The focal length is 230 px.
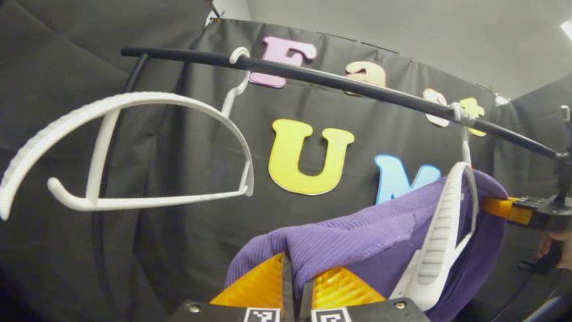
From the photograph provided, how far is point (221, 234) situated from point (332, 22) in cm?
239.9

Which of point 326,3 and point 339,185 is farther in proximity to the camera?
point 326,3

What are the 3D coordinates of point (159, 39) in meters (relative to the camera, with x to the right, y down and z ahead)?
(-0.539, -0.554, 0.714)

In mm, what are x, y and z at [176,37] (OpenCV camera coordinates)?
(-509, -619, 805)

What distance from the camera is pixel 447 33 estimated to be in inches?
58.24

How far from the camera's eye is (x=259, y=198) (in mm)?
793

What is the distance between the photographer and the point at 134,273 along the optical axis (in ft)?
2.359

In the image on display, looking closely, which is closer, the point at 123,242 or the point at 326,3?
the point at 123,242

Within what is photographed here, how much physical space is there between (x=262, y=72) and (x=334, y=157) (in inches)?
25.02

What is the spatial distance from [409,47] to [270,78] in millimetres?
2040

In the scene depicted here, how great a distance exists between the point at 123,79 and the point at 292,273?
0.875 metres

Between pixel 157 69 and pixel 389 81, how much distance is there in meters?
1.032

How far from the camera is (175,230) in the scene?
0.770 meters

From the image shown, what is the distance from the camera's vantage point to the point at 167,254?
75.3 cm

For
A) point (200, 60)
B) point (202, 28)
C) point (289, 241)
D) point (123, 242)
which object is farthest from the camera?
point (202, 28)

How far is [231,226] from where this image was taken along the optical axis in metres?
0.771

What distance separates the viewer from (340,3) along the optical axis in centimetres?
163.5

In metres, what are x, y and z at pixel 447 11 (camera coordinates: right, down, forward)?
(1.463, -1.458, 1.208)

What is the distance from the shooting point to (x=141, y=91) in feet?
2.328

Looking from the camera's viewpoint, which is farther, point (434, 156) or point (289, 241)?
point (434, 156)

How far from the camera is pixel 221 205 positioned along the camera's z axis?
78.8cm

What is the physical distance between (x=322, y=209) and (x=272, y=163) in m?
0.258

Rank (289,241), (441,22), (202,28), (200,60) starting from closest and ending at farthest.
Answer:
(289,241), (200,60), (202,28), (441,22)
